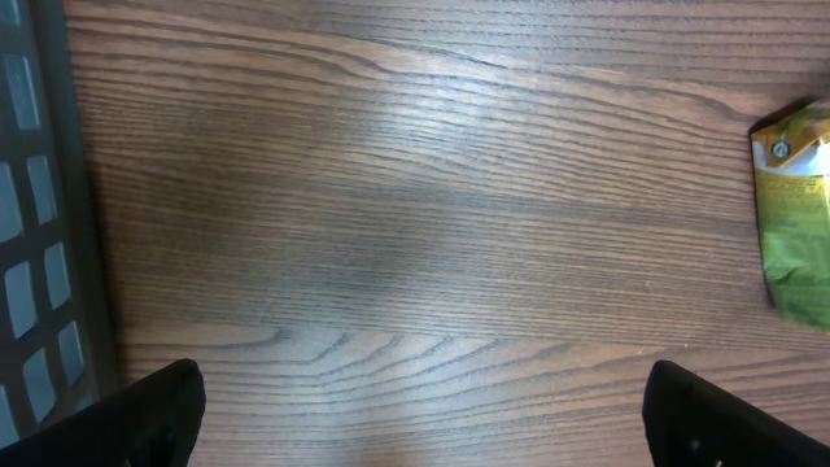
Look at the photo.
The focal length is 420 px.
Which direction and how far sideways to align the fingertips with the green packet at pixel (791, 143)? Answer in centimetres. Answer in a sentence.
Laterally, the green packet at pixel (791, 143) lies away from the gripper tips by 20.6cm right.
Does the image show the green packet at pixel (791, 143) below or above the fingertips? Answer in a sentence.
In the image, the green packet at pixel (791, 143) is above the fingertips.
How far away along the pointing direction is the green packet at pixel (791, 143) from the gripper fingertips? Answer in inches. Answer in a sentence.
Counting only the direction the gripper points, the green packet at pixel (791, 143) is ahead of the jaw tips by 6.2in.
